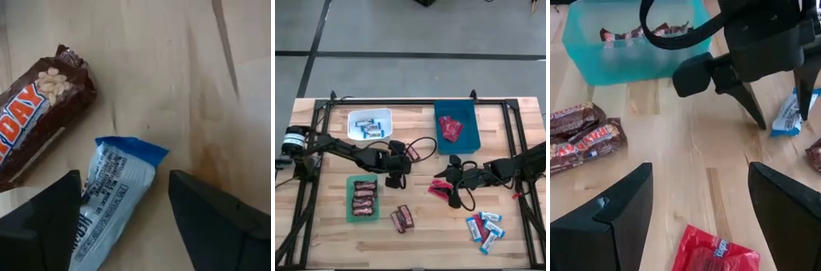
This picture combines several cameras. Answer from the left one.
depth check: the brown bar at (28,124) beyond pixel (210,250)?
yes
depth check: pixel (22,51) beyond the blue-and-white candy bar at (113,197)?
yes
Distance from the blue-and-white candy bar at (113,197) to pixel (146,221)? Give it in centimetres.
2.5
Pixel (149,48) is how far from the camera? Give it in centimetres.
11.7
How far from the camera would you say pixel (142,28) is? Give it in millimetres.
119
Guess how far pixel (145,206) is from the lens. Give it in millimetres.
115
